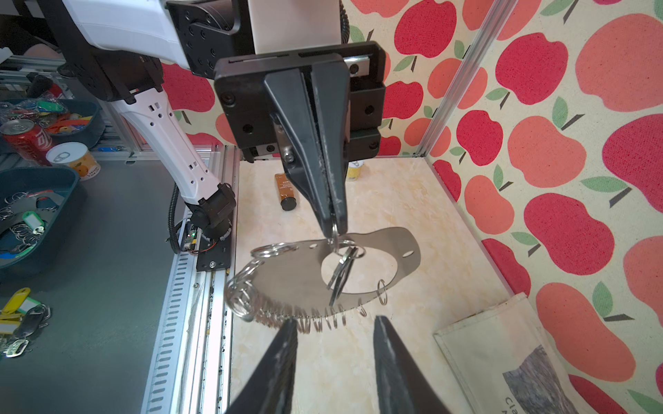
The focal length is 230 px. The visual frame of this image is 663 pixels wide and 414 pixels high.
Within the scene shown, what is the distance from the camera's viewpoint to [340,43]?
5.57 inches

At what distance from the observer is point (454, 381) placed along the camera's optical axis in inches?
19.03

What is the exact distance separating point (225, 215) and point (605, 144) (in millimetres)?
811

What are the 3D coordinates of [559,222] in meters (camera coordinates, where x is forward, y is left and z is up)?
(0.555, -0.538, -0.056)

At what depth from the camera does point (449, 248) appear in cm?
69.1

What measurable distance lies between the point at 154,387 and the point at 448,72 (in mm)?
1045

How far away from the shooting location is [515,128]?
2.109ft

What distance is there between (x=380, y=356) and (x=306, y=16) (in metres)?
0.150

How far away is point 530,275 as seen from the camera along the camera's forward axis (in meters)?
0.619

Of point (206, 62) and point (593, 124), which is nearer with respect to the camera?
point (206, 62)

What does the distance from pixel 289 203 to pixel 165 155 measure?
318mm

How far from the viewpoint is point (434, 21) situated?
64.6 centimetres

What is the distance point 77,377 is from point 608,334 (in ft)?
3.300

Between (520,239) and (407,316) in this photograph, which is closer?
(407,316)

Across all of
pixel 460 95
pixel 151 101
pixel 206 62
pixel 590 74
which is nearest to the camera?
pixel 206 62

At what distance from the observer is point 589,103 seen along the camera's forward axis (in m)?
0.496

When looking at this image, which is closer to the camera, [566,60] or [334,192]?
[334,192]

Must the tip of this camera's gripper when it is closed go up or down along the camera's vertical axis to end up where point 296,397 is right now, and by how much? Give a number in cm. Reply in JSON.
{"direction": "down", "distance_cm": 29.1}

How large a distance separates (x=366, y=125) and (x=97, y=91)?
0.391 metres

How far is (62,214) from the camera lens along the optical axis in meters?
0.496

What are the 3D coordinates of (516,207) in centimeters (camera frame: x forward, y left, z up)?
(64.9, -50.7, -2.5)

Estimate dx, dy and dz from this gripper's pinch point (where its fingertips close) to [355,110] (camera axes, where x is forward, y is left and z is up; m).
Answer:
(0.059, -0.014, 0.104)

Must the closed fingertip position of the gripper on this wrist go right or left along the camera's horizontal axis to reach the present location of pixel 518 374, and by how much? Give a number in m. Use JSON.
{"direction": "right", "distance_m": 0.344}

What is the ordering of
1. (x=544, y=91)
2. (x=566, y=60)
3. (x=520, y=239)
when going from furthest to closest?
(x=520, y=239) > (x=544, y=91) > (x=566, y=60)

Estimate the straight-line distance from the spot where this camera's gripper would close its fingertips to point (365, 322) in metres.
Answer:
0.484

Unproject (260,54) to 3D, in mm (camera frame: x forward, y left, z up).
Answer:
(134, 43, 77)

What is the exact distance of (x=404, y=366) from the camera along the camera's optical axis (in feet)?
0.225
